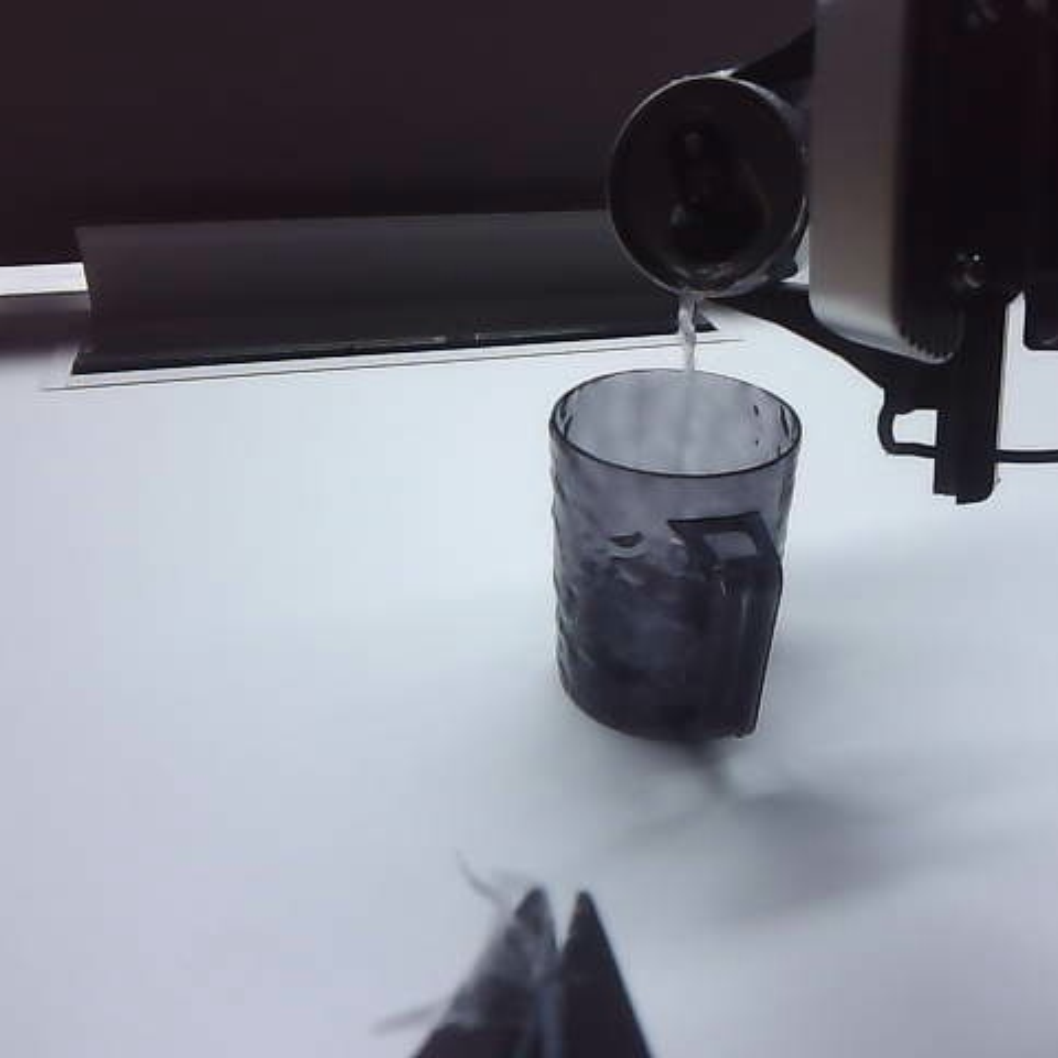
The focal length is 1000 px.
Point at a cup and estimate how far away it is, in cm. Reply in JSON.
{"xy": [655, 649], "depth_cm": 30.2}
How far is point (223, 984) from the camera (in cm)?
24.3
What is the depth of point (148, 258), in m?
0.59
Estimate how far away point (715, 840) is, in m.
0.29
